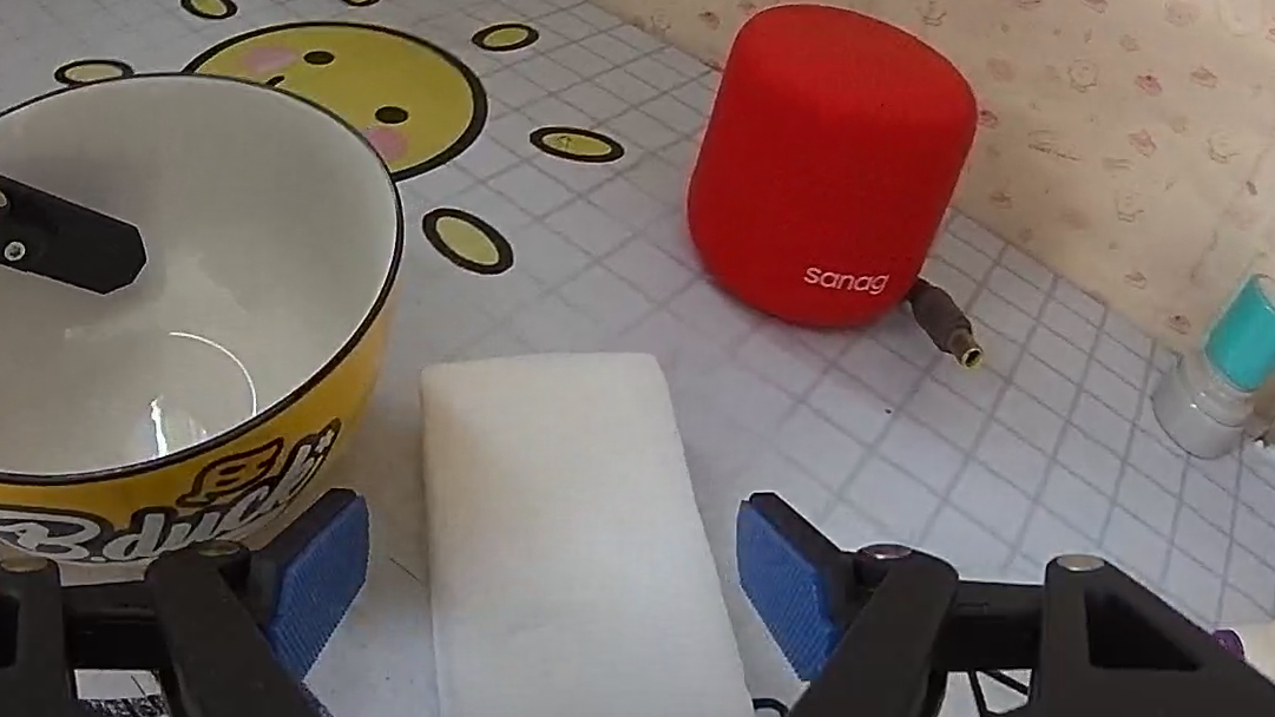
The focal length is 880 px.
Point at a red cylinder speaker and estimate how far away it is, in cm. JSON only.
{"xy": [840, 132], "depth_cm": 21.9}
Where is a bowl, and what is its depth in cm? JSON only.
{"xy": [145, 420], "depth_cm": 19.5}
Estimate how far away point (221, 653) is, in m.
0.07
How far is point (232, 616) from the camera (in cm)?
7.7
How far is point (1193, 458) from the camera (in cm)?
25.0
